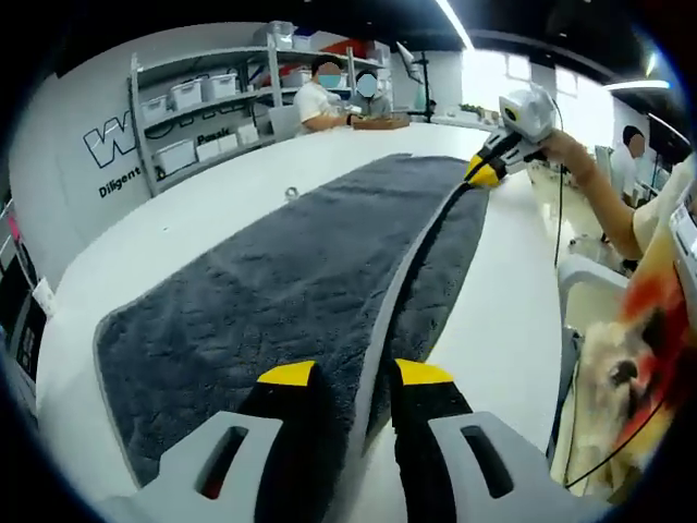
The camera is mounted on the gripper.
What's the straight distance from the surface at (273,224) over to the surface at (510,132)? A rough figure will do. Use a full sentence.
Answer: In the real scene, the surface at (273,224) and the surface at (510,132) are separated by 15 inches, point to point.
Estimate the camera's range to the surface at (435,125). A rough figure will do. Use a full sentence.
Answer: The distance from the camera to the surface at (435,125) is 55 inches.
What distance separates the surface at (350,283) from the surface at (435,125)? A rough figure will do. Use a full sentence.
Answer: The segment joining the surface at (350,283) and the surface at (435,125) has a length of 66 inches.
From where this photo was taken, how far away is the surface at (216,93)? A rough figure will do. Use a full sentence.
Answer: From the lens, the surface at (216,93) is about 56 inches away.
